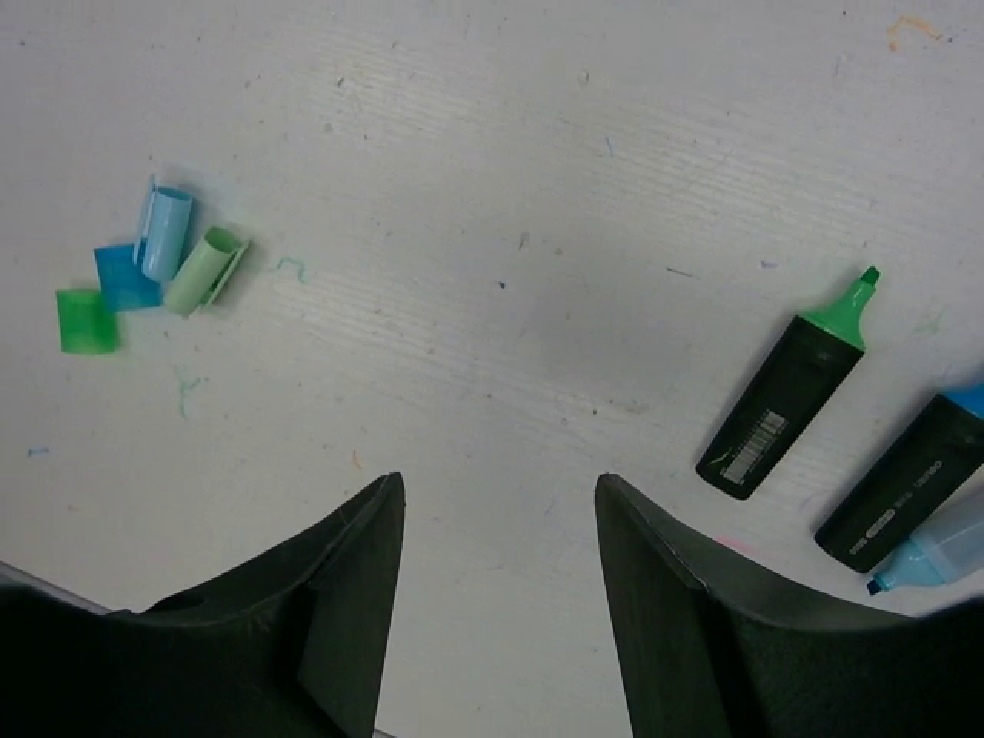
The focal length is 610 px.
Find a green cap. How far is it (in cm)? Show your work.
Pixel: (86, 323)
Opposite edges: (84, 289), (91, 354)
Span in the image = sqrt((91 - 84)^2 + (354 - 289)^2) = 65 px
Actual span ≈ 3.2 cm
Distance from the camera = focal length * actual span / span in the image = 610 * 3.2 / 65 = 30.0 cm
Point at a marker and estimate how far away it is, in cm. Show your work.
Pixel: (821, 345)
Opposite edges: (714, 484), (877, 273)
Span in the image = sqrt((877 - 714)^2 + (484 - 273)^2) = 267 px
Actual span ≈ 9.7 cm
Distance from the camera = focal length * actual span / span in the image = 610 * 9.7 / 267 = 22.2 cm
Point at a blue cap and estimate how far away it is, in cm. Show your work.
Pixel: (128, 291)
Opposite edges: (122, 245), (134, 310)
Span in the image = sqrt((134 - 122)^2 + (310 - 245)^2) = 66 px
Actual span ≈ 3.0 cm
Distance from the camera = focal length * actual span / span in the image = 610 * 3.0 / 66 = 27.7 cm
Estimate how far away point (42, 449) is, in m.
0.331
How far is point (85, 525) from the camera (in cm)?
33.6
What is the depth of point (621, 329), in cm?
24.6
